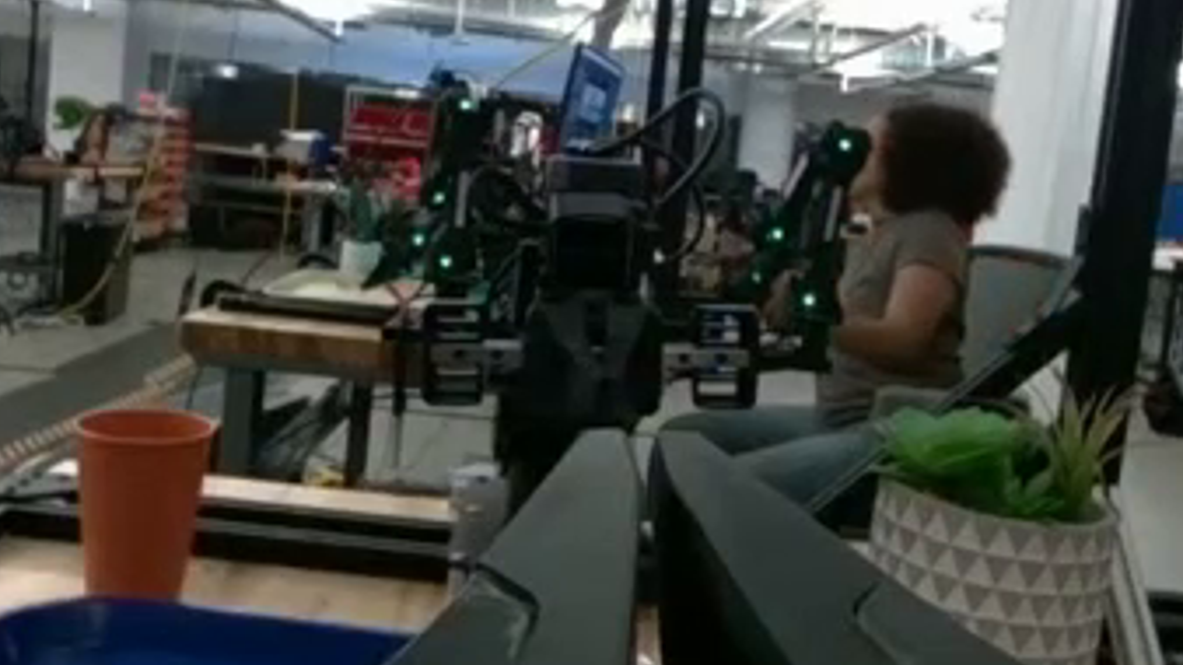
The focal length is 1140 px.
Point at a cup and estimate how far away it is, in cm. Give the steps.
Position in the image: (145, 446)
Edges: (82, 504), (197, 504)
Apparent size = 197 − 82 = 115 px
Physical size ≈ 6.3 cm
Depth = focal length × physical size ÷ apparent size = 1140 × 6.3 ÷ 115 = 62.5 cm
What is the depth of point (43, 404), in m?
3.957
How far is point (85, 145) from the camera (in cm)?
540.1
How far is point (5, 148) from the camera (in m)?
5.334
